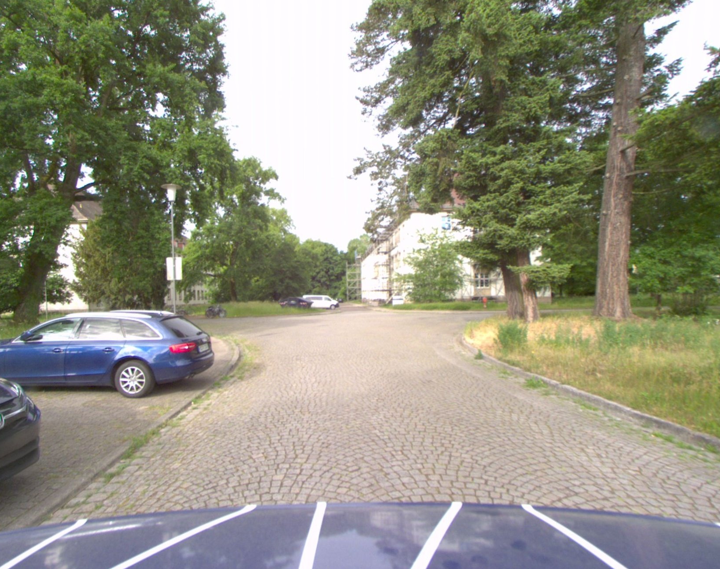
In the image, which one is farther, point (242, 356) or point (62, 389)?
point (242, 356)

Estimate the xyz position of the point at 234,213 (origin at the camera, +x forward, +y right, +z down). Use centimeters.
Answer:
(6472, -2082, -1160)

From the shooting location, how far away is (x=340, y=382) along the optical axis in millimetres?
7958

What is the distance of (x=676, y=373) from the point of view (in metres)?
7.06

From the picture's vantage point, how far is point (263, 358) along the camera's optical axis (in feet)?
37.5

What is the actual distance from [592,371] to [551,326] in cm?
626

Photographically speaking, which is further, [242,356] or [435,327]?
[435,327]

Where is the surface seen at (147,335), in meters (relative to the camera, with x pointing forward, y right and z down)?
(6.50, -3.66, 0.87)

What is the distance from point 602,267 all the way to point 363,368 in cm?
1000

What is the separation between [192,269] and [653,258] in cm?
5525

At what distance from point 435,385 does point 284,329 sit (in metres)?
14.2

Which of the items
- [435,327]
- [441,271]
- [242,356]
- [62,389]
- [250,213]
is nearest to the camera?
[62,389]

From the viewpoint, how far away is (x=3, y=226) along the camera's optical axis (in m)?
17.3

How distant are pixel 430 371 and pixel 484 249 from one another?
7.76m

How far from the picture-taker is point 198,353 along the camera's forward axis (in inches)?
272

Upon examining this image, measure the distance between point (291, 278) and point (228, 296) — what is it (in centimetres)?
1234

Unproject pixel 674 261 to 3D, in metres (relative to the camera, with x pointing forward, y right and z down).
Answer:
(13.90, 9.99, -0.68)

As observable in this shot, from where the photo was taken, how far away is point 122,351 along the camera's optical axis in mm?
6300

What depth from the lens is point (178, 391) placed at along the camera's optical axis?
743 centimetres

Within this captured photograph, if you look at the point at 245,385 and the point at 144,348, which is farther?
the point at 245,385

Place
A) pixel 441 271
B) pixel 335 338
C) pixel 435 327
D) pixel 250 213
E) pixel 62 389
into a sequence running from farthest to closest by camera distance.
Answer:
pixel 250 213 → pixel 441 271 → pixel 435 327 → pixel 335 338 → pixel 62 389

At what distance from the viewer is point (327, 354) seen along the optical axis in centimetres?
1189

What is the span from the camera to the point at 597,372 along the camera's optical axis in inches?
301
